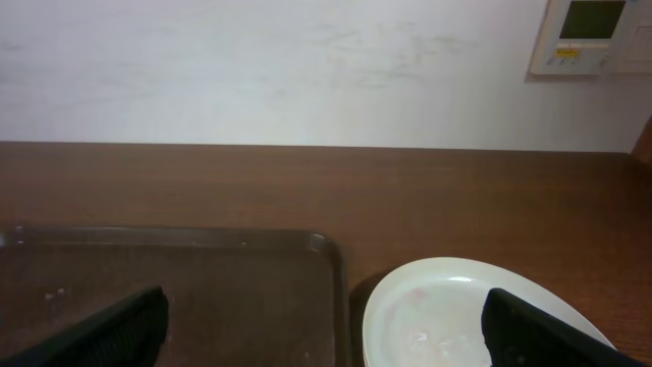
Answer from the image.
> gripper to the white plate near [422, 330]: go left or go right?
Right
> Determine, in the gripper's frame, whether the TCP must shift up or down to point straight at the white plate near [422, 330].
Down
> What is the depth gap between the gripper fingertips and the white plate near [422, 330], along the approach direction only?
13.1 centimeters
